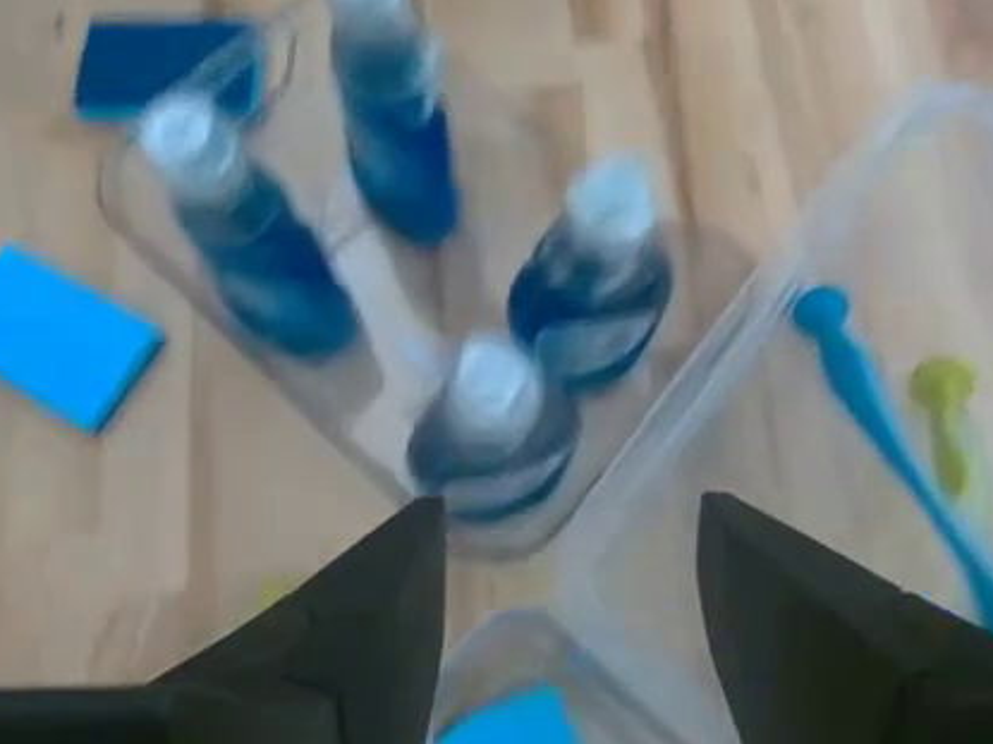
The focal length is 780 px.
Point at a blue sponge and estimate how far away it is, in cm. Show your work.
Location: (34, 328)
Edge pixels: (17, 388), (80, 283)
Size in pixels = sqrt((80 - 17)^2 + (388 - 283)^2) = 122 px
True size: about 6.3 cm
Depth = focal length * true size / size in pixels = 780 * 6.3 / 122 = 40.3 cm
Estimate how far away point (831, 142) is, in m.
0.46
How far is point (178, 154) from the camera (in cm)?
26.4
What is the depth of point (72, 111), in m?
0.47
